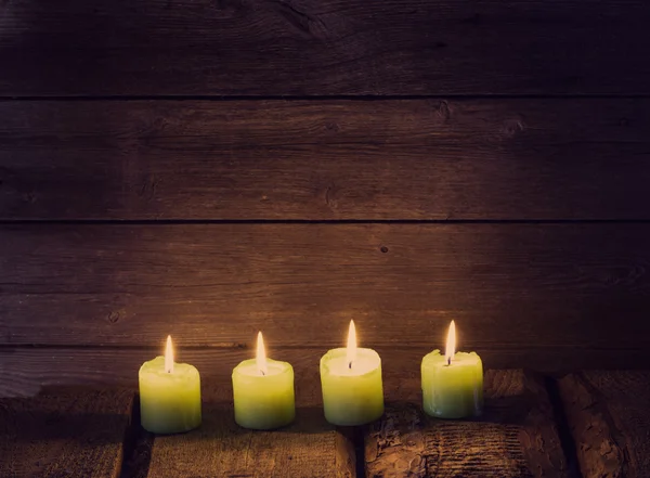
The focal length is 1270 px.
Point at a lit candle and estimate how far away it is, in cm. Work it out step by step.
Pixel: (351, 384)
Opposite edges: (350, 321), (353, 424)
Apparent span = √((353 − 350)² + (424 − 321)²) = 103 px
True span ≈ 8.2 cm
Distance = focal length × true span / apparent span = 1270 × 8.2 / 103 = 101.1 cm
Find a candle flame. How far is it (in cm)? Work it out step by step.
Pixel: (351, 345)
Opposite edges: (350, 367), (352, 321)
Apparent span = √((352 − 350)² + (367 − 321)²) = 46 px
True span ≈ 3.8 cm
Distance = focal length × true span / apparent span = 1270 × 3.8 / 46 = 104.9 cm
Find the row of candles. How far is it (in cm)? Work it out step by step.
Pixel: (337, 389)
Opposite edges: (142, 396), (480, 379)
Apparent span = √((480 − 142)² + (396 − 379)²) = 338 px
True span ≈ 26.9 cm
Distance = focal length × true span / apparent span = 1270 × 26.9 / 338 = 101.1 cm
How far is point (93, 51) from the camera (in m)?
1.08
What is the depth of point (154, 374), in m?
1.01
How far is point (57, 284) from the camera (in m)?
1.10
